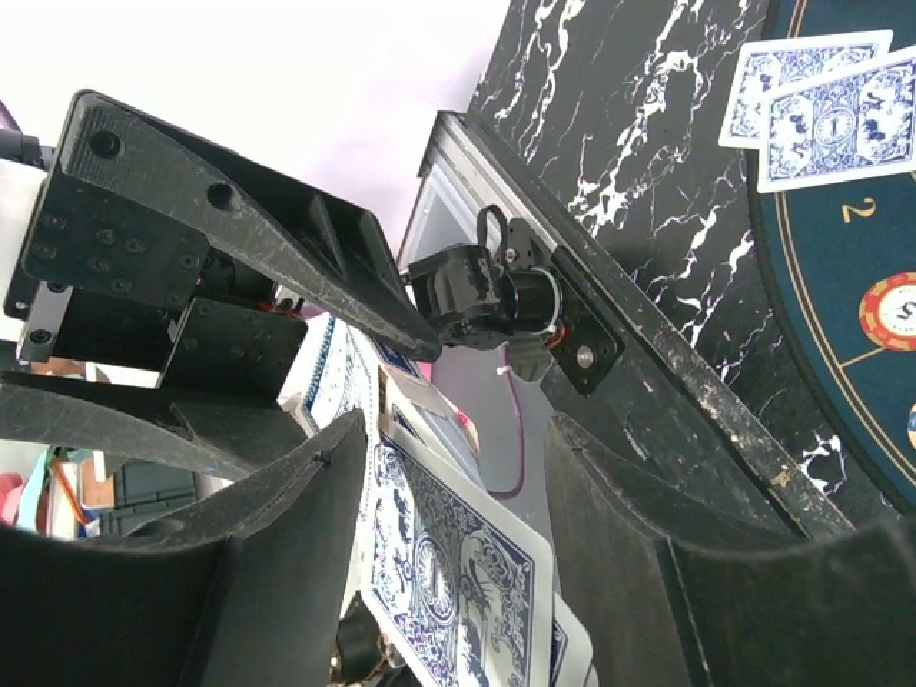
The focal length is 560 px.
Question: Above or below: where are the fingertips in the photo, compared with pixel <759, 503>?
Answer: above

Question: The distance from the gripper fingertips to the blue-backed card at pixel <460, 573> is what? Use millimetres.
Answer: 38

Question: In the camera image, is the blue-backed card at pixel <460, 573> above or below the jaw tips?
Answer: below

